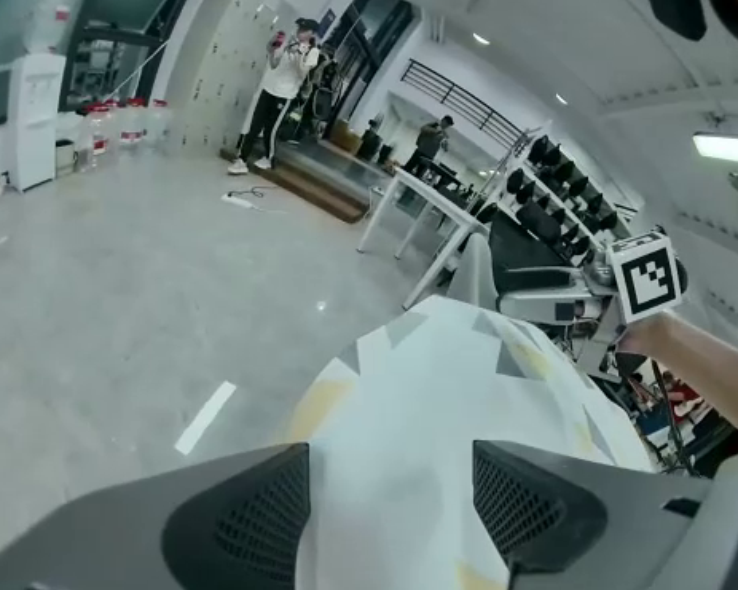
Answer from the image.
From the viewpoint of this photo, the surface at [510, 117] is 5.93 m away.
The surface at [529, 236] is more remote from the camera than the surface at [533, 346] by 0.97 m.
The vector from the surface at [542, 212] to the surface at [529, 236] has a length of 0.17 m.
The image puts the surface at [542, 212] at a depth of 1.19 m.
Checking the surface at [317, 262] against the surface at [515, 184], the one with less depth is the surface at [317, 262].
